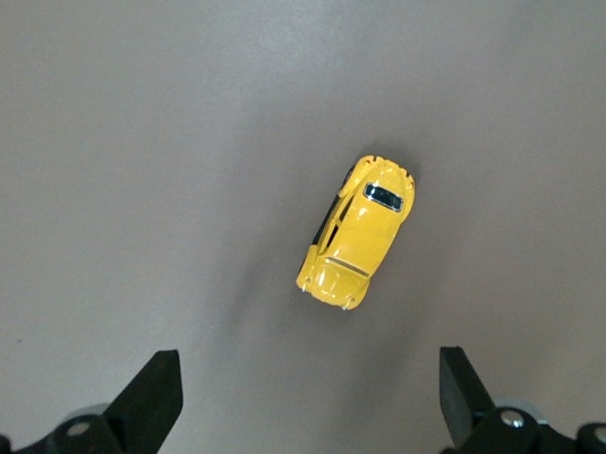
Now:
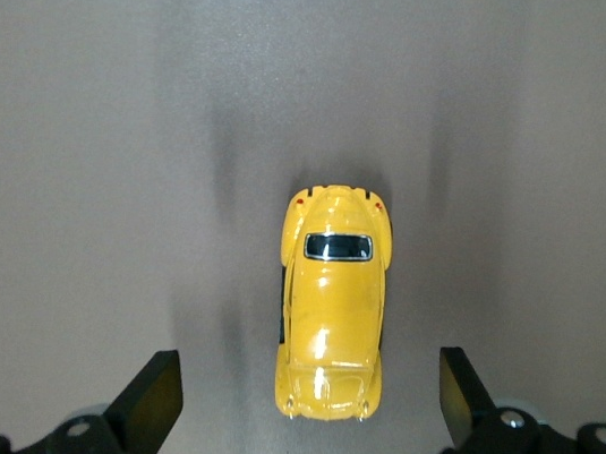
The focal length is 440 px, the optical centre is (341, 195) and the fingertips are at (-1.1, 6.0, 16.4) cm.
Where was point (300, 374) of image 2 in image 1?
[324, 264]
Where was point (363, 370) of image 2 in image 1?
[362, 276]
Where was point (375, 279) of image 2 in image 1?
[395, 223]
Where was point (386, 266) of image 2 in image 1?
[402, 220]
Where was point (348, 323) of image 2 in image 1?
[369, 243]
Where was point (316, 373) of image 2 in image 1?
[334, 266]
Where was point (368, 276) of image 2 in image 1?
[392, 221]
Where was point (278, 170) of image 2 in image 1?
[358, 135]
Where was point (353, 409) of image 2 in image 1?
[342, 300]
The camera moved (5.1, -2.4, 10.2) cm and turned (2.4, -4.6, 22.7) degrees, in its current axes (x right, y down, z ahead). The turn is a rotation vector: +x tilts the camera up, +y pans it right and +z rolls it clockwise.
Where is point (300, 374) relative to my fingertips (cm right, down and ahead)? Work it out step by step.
In image 1: (324, 264)
Lens distortion: small
Corrected for the turn = (324, 264) rotated by (-2.4, 4.6, -22.7) degrees = (390, 277)
Shift in y = 277 − 374 = -97 px
Pixels from centre = 277 − 195 = 82 px
Depth = (focal length × move down − pixels from centre × move ahead) ÷ shift = (440 × (-2.4) − 82 × 10.2) ÷ (-97) = (-1056 − 836.4) ÷ (-97) = -1892.4 ÷ (-97) = 19.5 cm
Right of the camera = (x − centre x) × depth ÷ focal length = (300 − 341) × 19.5 ÷ 440 = -1.8 cm
Down from the camera = (y − centre y) × depth ÷ focal length = (374 − 195) × 19.5 ÷ 440 = 7.9 cm
From the fingertips = (right, down, depth) − fingertips = (-1.8, 7.9, 19.5) − (-1.1, 6.0, 16.4) = (-0.7, 1.9, 3.1) cm
Would the fingertips close on that exact spot? no
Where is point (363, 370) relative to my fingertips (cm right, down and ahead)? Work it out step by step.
In image 1: (362, 276)
Lens distortion: small
Corrected for the turn = (362, 276) rotated by (-2.4, 4.6, -22.7) degrees = (431, 274)
Shift in y = 274 − 370 = -96 px
Pixels from centre = 274 − 195 = 79 px
Depth = (focal length × move down − pixels from centre × move ahead) ÷ shift = (440 × (-2.4) − 79 × 10.2) ÷ (-96) = (-1056 − 805.8) ÷ (-96) = -1861.8 ÷ (-96) = 19.4 cm
Right of the camera = (x − centre x) × depth ÷ focal length = (363 − 341) × 19.4 ÷ 440 = 1.0 cm
Down from the camera = (y − centre y) × depth ÷ focal length = (370 − 195) × 19.4 ÷ 440 = 7.7 cm
From the fingertips = (right, down, depth) − fingertips = (1.0, 7.7, 19.4) − (-1.1, 6.0, 16.4) = (2.1, 1.7, 3.0) cm
Would the fingertips close on that exact spot? no
